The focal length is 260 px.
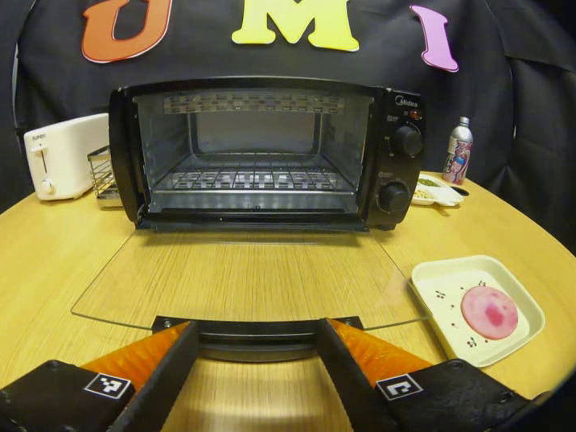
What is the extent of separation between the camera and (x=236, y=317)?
0.591ft

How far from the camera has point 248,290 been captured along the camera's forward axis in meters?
0.209

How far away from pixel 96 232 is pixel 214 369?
0.847ft

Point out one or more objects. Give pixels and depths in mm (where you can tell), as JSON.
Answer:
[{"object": "electric oven", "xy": [266, 154]}, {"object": "white plate", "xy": [442, 280], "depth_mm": 224}]

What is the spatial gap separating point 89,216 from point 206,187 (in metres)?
0.197

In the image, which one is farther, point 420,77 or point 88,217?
point 420,77

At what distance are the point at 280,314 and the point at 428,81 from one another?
0.764 meters

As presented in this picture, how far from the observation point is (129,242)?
256mm

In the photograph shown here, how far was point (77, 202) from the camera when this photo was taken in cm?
33.9

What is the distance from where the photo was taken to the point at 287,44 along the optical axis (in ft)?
1.638

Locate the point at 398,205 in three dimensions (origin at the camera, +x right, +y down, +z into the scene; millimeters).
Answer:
(122, -13, 264)

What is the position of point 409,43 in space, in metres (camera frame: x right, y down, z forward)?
(0.356, -0.540, 0.502)

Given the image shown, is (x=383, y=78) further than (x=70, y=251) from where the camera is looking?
Yes

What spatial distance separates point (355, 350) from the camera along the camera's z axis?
0.106m

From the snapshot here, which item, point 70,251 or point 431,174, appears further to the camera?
point 431,174

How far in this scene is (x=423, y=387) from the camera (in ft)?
0.197

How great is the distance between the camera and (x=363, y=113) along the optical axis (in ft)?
0.787

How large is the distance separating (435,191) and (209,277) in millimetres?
407
